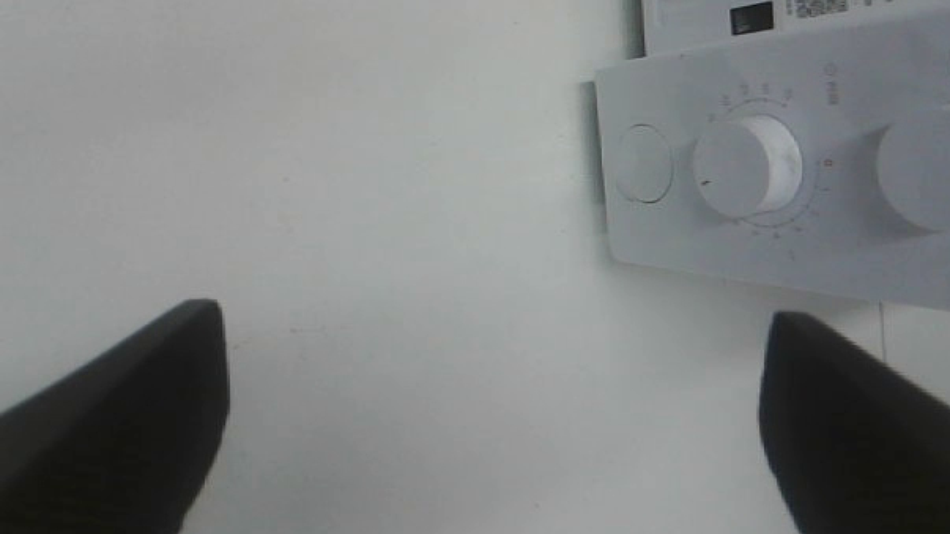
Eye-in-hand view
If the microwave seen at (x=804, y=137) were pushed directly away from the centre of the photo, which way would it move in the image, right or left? Right.
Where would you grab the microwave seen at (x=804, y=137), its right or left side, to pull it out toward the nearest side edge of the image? Right.
